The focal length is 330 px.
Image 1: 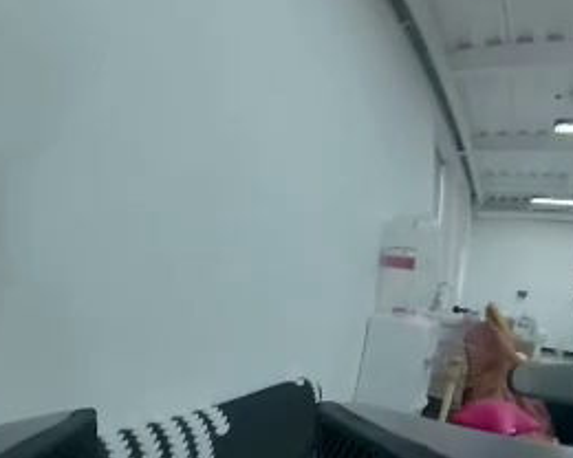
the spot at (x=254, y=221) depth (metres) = 0.79
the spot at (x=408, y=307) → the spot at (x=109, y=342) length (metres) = 1.25
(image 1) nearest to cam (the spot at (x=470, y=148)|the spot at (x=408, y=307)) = spot at (x=408, y=307)
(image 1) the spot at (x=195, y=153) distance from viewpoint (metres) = 0.63
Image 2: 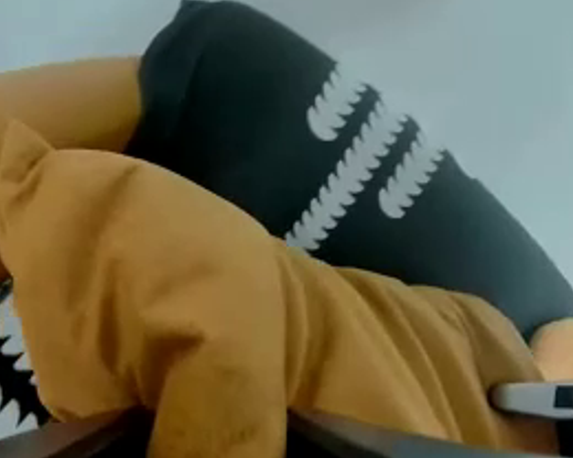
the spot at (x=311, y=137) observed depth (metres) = 0.38
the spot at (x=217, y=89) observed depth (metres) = 0.34
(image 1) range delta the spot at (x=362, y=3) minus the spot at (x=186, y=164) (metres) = 0.86
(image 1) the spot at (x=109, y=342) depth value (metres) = 0.47
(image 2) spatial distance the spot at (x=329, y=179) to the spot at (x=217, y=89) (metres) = 0.16
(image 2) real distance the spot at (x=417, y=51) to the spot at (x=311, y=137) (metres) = 0.18
